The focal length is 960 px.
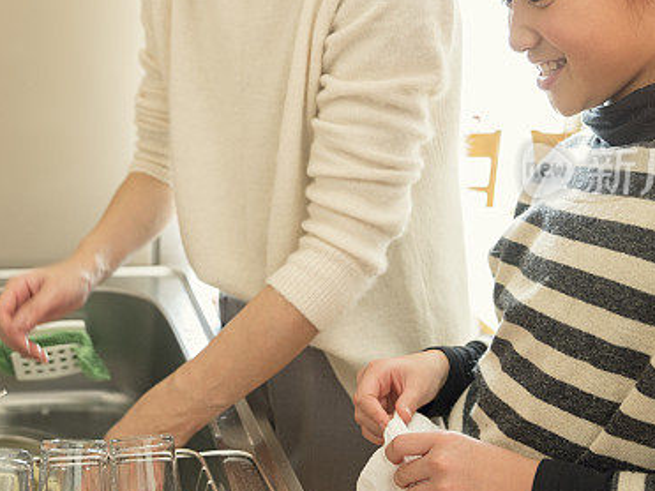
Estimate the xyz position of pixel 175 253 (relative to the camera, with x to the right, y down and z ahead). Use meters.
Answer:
(-0.26, 0.01, 1.65)

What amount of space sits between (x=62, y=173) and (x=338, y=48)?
0.78m

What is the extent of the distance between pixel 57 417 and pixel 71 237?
0.38 metres

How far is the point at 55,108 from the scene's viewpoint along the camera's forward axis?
1537mm

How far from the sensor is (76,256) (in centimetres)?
115

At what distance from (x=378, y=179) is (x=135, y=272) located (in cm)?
72

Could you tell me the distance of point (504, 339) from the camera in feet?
2.68

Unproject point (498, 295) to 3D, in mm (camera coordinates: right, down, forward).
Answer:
(147, 42, 866)

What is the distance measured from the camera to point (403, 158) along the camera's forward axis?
941 millimetres

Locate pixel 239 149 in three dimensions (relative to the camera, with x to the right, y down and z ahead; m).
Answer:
(-0.10, -0.11, 1.08)

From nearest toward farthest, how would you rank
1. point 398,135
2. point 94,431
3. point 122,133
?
point 398,135 < point 94,431 < point 122,133

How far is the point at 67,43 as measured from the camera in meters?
1.51

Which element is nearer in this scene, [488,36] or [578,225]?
[578,225]

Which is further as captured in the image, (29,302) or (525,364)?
(29,302)

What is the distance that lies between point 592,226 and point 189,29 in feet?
1.82

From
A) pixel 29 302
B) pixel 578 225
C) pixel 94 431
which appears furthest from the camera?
pixel 94 431

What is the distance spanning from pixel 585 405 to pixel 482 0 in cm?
170

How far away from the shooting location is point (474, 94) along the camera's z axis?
7.72 feet

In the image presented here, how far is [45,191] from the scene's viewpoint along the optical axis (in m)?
1.58

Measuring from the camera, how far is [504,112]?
238 centimetres

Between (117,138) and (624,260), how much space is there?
105cm

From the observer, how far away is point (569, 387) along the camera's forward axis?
0.75 meters

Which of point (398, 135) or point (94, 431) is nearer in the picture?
point (398, 135)
